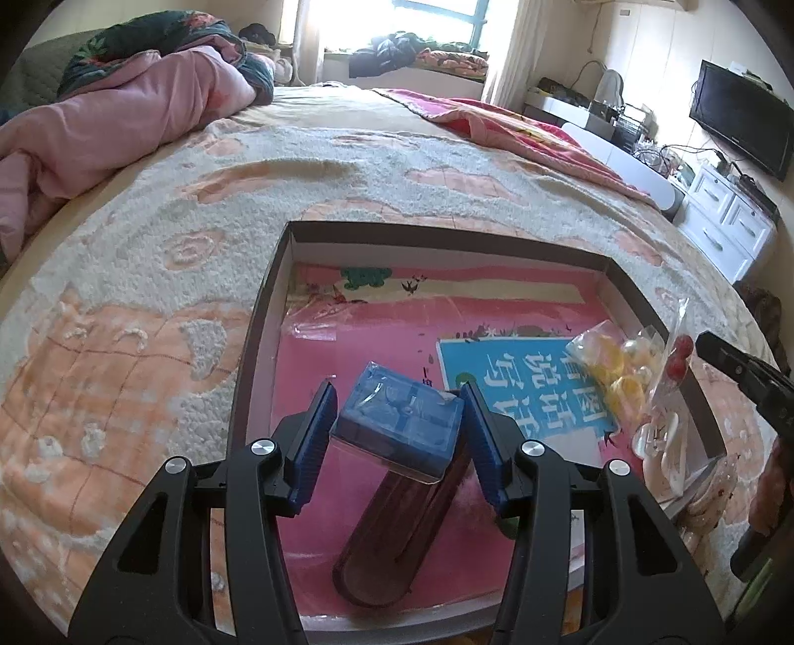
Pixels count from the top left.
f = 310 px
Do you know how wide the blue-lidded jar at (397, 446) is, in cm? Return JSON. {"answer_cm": 4.0}
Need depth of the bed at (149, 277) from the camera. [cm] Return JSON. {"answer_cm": 19.5}
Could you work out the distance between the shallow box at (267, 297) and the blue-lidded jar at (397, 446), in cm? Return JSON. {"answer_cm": 10.4}
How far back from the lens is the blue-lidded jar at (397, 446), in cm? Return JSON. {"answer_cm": 9.4}
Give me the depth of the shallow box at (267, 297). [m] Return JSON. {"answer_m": 0.152}
